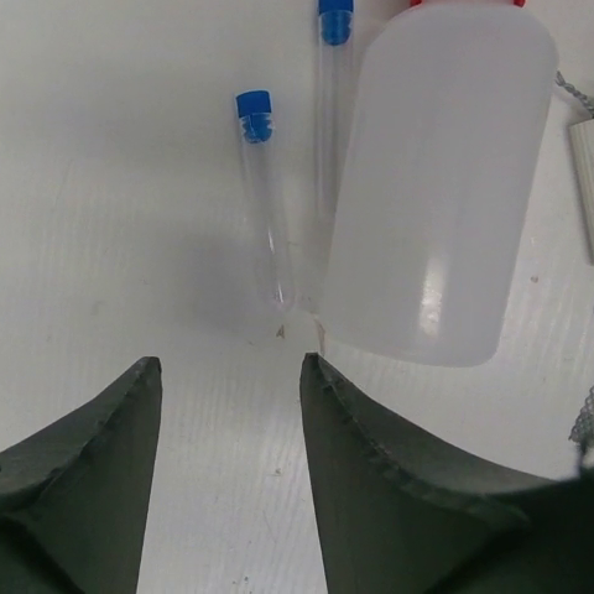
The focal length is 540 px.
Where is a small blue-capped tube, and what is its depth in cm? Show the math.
Pixel: (271, 259)
Opposite edges: (253, 90), (278, 309)
Apparent size = sqrt((278 - 253)**2 + (309 - 90)**2) = 220 px
Physical size ~ 8.4 cm
Distance from the camera = focal length * physical size / apparent size = 540 * 8.4 / 220 = 20.6 cm
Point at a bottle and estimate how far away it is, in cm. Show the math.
Pixel: (462, 58)
Opposite edges: (347, 156), (528, 195)
Apparent size = sqrt((528 - 347)**2 + (195 - 156)**2) = 185 px
Physical size ~ 5.6 cm
Distance from the camera = focal length * physical size / apparent size = 540 * 5.6 / 185 = 16.3 cm
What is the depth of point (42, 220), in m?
0.220
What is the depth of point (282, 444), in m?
0.225
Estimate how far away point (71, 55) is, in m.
0.209
